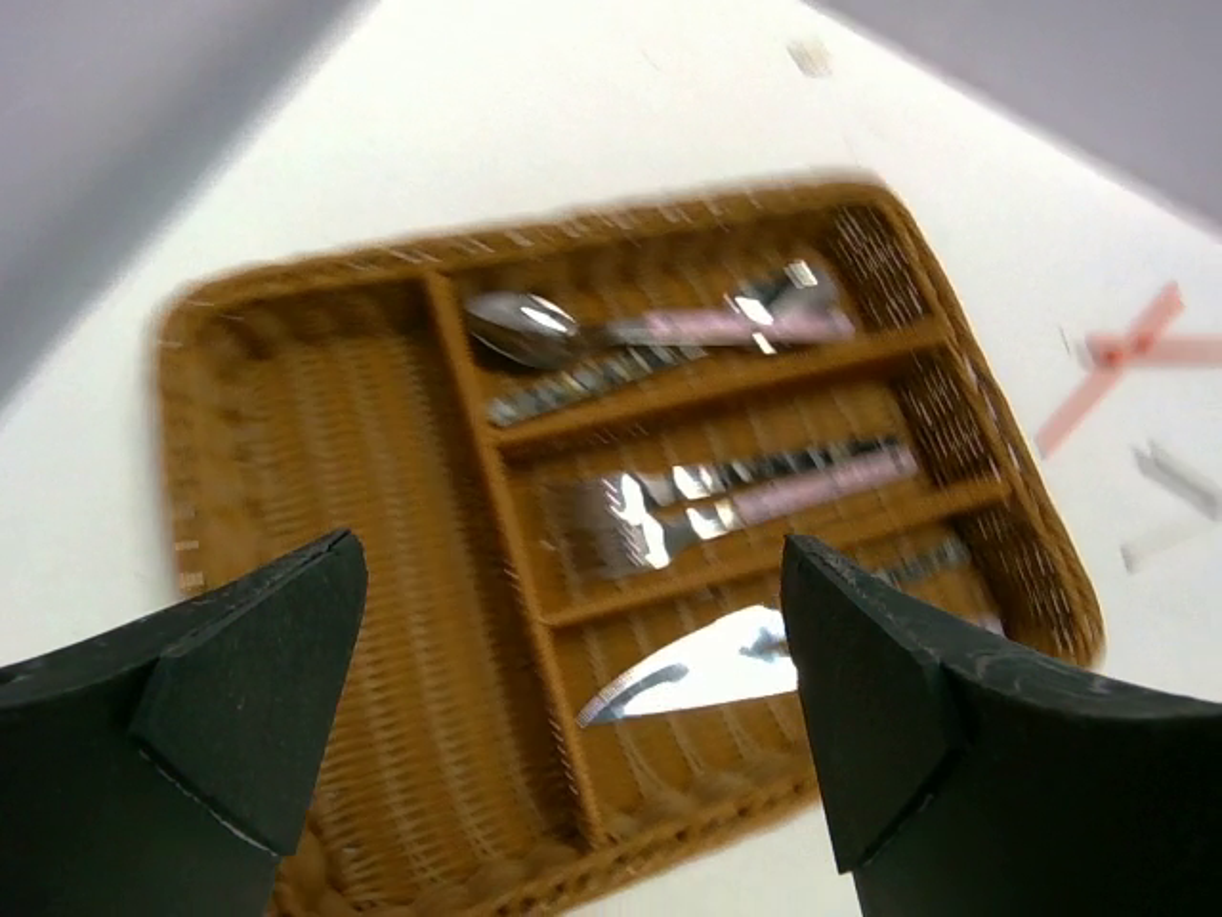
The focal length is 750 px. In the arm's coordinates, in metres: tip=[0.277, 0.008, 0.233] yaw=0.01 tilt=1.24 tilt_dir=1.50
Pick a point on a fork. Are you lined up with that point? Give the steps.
Fork: at (625, 539)
Where the gripper would land if lowered straight down: (476, 654)
Error right in the picture: about 0.071 m
Error up in the picture: about 0.059 m
Picture right, in the arm's axes = (cos(yaw), sin(yaw)) = (cos(0.01), sin(0.01)) = (1.000, 0.010)
Picture up, in the arm's axes = (-sin(yaw), cos(yaw)) = (-0.010, 1.000)
Move = error right * picture right + error up * picture up = 0.071 * (1.000, 0.010) + 0.059 * (-0.010, 1.000) = (0.070, 0.060) m
New position = tip + move = (0.277, 0.008) + (0.070, 0.060) = (0.347, 0.068) m
Length of the move = sqrt(0.070^2 + 0.060^2) = 0.092 m
Lined up (within 0.02 m)? 0.092 >= 0.02, so no
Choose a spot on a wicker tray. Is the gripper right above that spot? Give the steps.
Wicker tray: at (325, 390)
Where the gripper would land if lowered straight down: (476, 654)
Error right in the picture: about -0.084 m
Error up in the picture: about 0.126 m
Picture right, in the arm's axes = (cos(yaw), sin(yaw)) = (cos(0.01), sin(0.01)) = (1.000, 0.010)
Picture up, in the arm's axes = (-sin(yaw), cos(yaw)) = (-0.010, 1.000)
Move = error right * picture right + error up * picture up = -0.084 * (1.000, 0.010) + 0.126 * (-0.010, 1.000) = (-0.085, 0.125) m
New position = tip + move = (0.277, 0.008) + (-0.085, 0.125) = (0.192, 0.133) m
Length of the move = sqrt((-0.085)^2 + 0.125^2) = 0.151 m
Lined up (within 0.02 m)? 0.151 >= 0.02, so no
